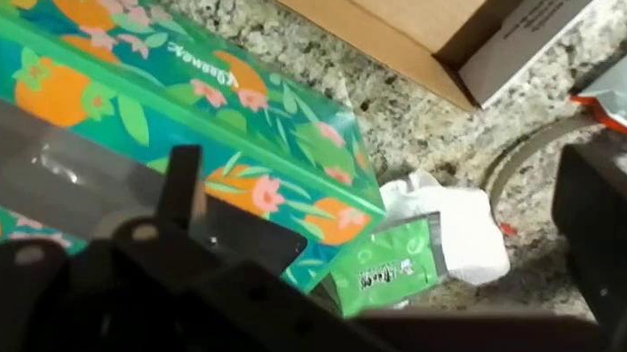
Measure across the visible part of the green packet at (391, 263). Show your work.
Real size ~ 7.9 cm
Edges: (333, 291), (439, 241)
Apparent size = sqrt((439 - 333)**2 + (291 - 241)**2) = 117 px
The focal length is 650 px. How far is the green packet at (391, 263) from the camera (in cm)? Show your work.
Depth = focal length * real size / apparent size = 650 * 7.9 / 117 = 43.9 cm
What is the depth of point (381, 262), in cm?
42.8
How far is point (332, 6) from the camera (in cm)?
34.8
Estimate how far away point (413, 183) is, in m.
0.43
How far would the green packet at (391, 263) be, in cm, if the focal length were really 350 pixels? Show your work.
Depth = focal length * real size / apparent size = 350 * 7.9 / 117 = 23.6 cm
